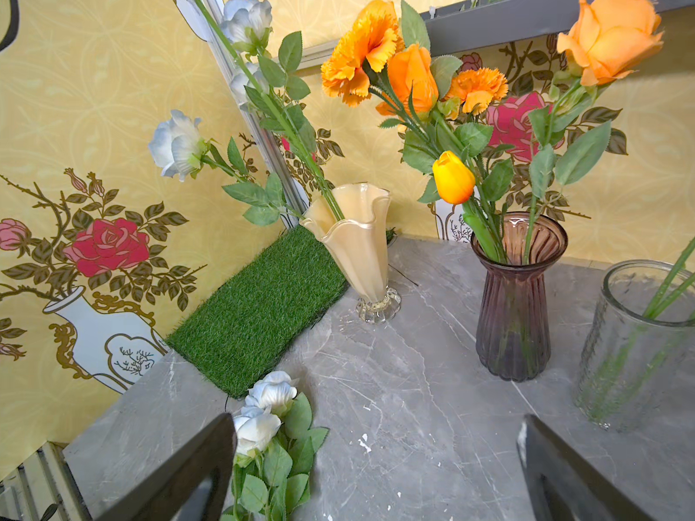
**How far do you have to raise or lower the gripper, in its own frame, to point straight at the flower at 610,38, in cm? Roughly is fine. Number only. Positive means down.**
-13

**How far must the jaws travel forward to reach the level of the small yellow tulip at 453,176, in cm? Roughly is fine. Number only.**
20

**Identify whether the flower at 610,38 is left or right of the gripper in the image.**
right

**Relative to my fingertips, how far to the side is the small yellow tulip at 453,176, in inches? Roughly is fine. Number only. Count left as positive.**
-3

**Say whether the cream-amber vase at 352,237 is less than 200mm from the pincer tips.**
nope

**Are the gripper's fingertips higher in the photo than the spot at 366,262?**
nope

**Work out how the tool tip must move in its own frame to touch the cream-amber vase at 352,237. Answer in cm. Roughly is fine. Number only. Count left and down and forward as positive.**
(3, 7, 33)

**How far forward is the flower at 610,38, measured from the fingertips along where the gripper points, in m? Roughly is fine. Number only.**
0.21

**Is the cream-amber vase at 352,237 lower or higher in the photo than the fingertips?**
higher

